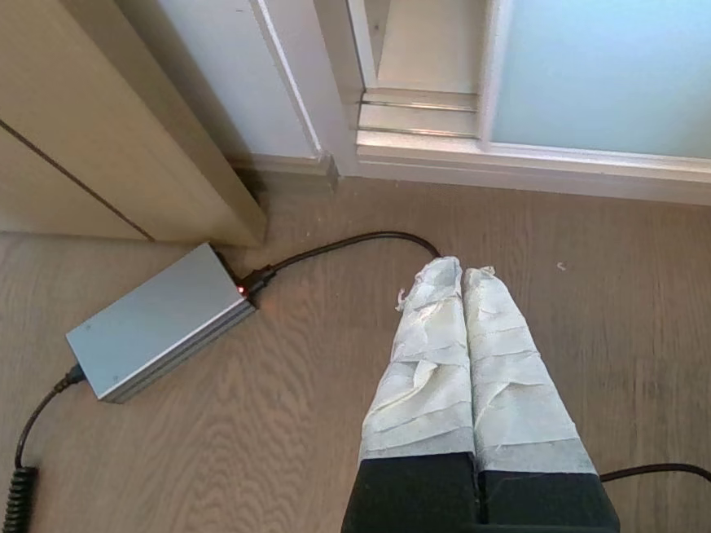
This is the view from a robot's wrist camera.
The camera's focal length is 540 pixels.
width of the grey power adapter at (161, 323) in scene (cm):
11.0
